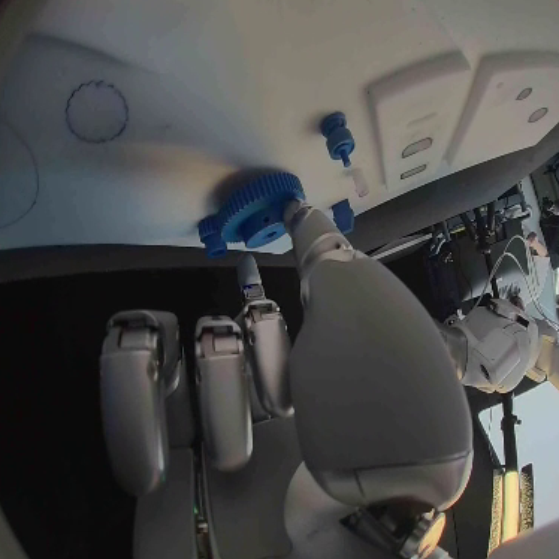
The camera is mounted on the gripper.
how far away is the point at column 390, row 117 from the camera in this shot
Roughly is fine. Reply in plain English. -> About 80 mm from the camera.
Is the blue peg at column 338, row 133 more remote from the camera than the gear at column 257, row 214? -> no
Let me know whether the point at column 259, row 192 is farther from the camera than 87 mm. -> yes
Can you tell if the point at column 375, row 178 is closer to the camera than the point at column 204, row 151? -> no
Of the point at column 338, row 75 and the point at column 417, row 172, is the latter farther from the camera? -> yes
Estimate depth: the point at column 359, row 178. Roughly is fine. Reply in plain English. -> I'd estimate 137 mm.
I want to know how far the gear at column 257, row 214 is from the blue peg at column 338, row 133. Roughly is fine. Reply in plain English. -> Just about 63 mm.
